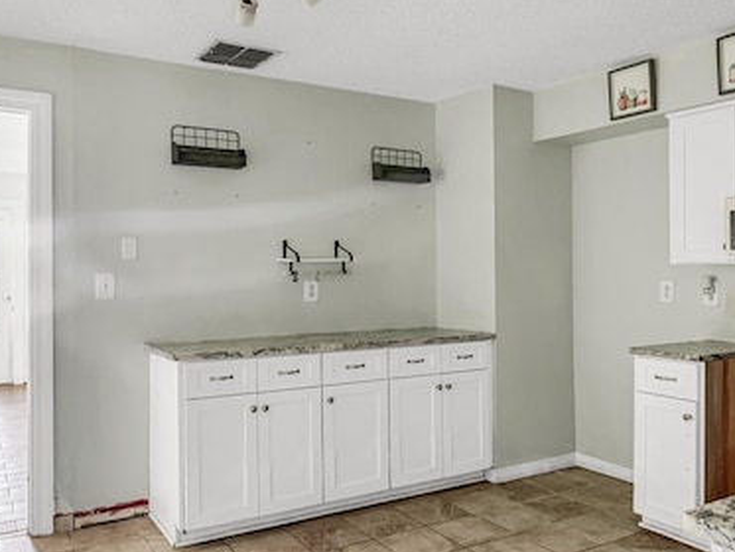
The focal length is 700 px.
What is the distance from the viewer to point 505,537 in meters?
3.20

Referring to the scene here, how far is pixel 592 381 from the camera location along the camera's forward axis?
4293 mm

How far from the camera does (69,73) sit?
3338mm

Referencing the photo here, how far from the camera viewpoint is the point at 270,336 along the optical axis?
12.6 ft

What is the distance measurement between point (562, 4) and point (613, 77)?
959 mm

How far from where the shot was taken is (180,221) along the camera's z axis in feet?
11.8

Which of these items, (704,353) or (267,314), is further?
(267,314)

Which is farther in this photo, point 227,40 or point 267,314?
point 267,314

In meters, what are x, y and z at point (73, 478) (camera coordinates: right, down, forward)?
(-1.40, 0.96, 3.32)

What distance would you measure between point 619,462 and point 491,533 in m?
1.26

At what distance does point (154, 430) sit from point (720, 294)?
115 inches

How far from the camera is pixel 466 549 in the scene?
10.1 feet

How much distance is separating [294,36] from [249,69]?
0.55m

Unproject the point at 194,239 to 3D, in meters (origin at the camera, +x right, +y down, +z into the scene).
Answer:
(-0.90, -0.19, 3.65)

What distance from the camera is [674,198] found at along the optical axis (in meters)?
3.44

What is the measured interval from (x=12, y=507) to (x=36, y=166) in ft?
5.83

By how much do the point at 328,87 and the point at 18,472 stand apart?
9.78 feet

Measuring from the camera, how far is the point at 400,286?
170 inches

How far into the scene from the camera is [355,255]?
4.16 m

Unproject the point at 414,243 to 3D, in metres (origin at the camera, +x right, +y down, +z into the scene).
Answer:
(0.29, -0.20, 4.38)

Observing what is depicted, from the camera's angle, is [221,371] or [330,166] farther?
[330,166]
